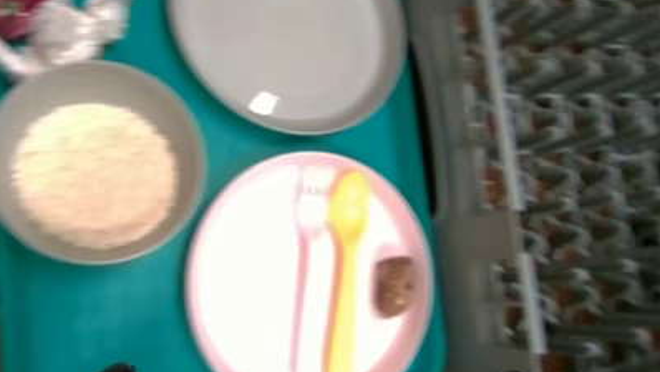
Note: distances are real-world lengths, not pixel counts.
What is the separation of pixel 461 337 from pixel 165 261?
22.7cm

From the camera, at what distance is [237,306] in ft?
1.213

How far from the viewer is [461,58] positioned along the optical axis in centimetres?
40.2

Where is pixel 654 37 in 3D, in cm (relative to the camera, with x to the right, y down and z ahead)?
(34.1, -15.6, 57.5)

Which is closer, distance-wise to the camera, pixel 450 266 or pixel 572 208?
pixel 450 266

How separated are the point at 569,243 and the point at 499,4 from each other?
0.737 feet

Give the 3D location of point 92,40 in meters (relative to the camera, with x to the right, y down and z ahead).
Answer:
(-0.147, -0.089, 0.330)

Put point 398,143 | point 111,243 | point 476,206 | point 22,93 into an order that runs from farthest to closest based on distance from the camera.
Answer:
1. point 398,143
2. point 476,206
3. point 111,243
4. point 22,93

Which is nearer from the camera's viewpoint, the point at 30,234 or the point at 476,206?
the point at 30,234

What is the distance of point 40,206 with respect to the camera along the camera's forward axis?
32.1 cm

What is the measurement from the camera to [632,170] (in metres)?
0.543

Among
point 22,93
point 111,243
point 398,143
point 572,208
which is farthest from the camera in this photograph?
point 572,208

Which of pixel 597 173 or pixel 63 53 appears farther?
pixel 597 173

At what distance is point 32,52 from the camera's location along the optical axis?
31.5cm

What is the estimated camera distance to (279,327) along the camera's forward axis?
1.246ft

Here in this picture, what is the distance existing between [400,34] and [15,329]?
0.348 m

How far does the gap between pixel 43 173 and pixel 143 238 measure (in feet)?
0.234

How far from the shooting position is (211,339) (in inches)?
13.87

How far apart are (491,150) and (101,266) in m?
0.277

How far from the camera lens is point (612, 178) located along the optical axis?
1.712 ft

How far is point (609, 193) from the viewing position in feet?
1.708

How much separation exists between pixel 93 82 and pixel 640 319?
48.7cm

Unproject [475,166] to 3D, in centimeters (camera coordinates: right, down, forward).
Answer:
(10.5, -1.4, 39.6)
